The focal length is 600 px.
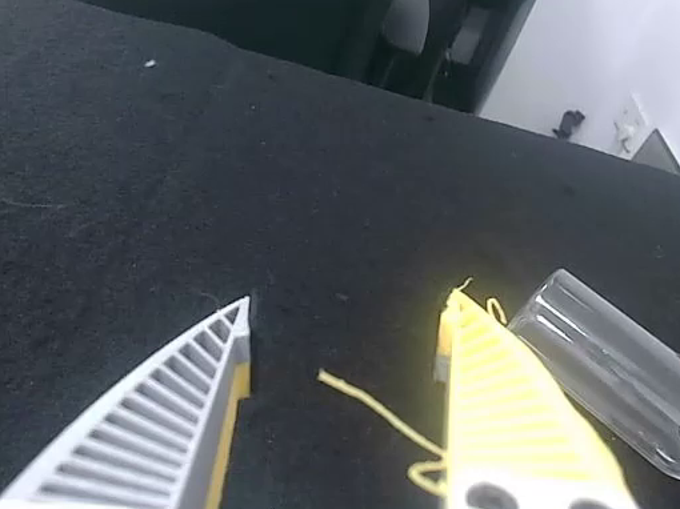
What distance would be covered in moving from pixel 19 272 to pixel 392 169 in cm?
20.9

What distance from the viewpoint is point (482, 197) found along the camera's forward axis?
368 mm

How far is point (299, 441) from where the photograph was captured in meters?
0.225

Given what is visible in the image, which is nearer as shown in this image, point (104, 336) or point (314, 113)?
point (104, 336)

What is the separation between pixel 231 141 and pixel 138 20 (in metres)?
0.136

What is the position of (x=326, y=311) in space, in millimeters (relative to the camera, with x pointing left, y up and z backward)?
(6, -25, -271)

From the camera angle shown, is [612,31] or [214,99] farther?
[612,31]

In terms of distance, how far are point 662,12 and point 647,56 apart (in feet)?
0.331

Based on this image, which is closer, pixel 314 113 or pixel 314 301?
pixel 314 301

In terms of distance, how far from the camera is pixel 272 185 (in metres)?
0.320

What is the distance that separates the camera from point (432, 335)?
0.279 meters

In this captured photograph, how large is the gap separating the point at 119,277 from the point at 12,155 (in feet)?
0.295

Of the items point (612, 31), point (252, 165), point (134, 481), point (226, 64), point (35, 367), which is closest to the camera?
point (134, 481)

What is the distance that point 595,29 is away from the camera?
1.638 meters

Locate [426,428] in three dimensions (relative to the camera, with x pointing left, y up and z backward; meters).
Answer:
(-0.034, -0.068, -0.244)

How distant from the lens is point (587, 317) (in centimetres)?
26.9

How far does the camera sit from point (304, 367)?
0.813 ft

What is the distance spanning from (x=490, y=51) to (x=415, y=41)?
102.5 centimetres

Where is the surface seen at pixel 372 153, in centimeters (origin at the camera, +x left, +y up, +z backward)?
(-2.0, 6.1, -36.8)

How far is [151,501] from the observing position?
0.243 ft

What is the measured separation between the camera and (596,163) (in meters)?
0.437

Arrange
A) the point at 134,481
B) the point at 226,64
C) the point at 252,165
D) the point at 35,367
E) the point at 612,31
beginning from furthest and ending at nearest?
the point at 612,31
the point at 226,64
the point at 252,165
the point at 35,367
the point at 134,481

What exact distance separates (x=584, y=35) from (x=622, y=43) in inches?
5.60
